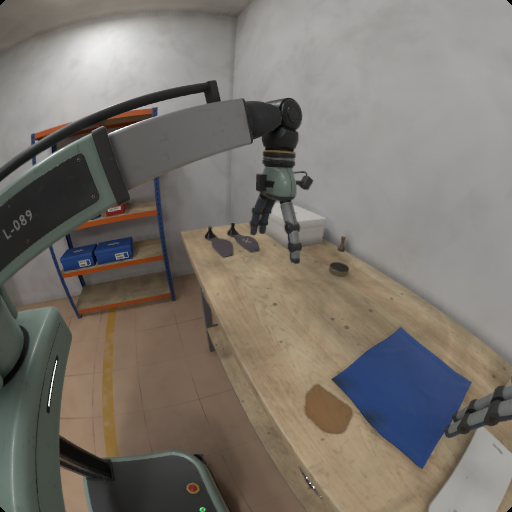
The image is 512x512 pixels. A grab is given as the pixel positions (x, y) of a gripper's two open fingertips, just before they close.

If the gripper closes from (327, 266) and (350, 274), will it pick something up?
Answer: Yes

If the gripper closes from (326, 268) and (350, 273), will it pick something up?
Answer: Yes

